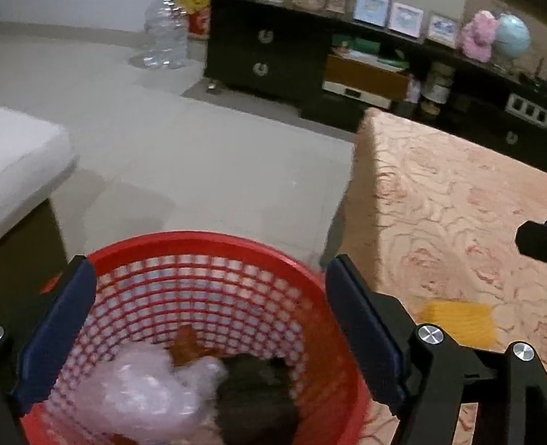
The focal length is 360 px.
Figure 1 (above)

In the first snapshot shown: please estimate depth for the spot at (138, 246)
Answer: about 25.4 cm
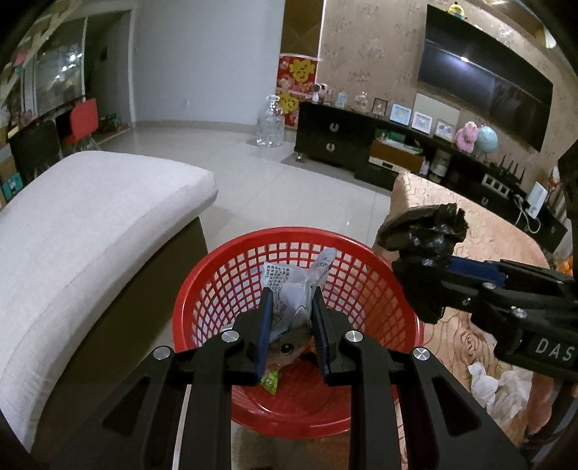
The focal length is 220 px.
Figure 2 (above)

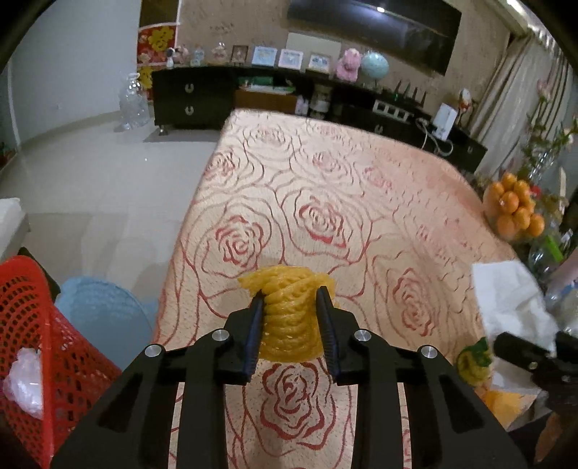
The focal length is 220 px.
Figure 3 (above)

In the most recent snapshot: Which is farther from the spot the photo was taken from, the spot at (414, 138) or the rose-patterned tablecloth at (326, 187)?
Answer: the spot at (414, 138)
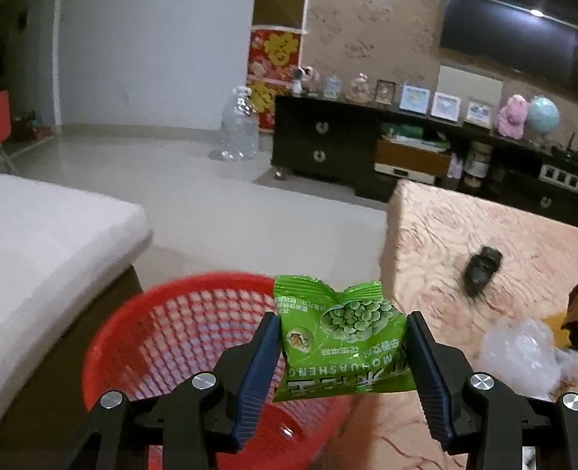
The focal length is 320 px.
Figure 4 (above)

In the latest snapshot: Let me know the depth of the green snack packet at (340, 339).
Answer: about 11.4 cm
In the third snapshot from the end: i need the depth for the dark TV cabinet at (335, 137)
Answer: about 130.6 cm
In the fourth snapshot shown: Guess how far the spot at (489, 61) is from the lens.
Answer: about 131.9 cm
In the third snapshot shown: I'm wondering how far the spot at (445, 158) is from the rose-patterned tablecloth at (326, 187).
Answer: about 146.4 cm
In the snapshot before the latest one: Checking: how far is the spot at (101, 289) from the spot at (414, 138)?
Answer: about 159.0 cm
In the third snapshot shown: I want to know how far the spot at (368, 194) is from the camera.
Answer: about 31.4 cm
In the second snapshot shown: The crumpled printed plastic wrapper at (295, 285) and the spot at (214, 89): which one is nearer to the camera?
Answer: the crumpled printed plastic wrapper at (295, 285)
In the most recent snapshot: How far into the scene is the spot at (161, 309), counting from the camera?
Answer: about 29.0 cm
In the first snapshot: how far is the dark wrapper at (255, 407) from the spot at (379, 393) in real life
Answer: about 16.6 cm
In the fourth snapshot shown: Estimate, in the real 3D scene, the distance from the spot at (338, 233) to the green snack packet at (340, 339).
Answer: about 115.7 cm
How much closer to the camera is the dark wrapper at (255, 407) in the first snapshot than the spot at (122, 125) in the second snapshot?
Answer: 221.1 cm
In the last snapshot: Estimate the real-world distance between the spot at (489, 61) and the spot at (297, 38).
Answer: about 109.5 cm
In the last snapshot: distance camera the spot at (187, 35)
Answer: about 187.6 cm
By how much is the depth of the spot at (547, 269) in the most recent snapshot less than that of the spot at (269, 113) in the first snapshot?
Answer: 104.1 cm
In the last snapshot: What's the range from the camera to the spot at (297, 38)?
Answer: about 163.6 cm
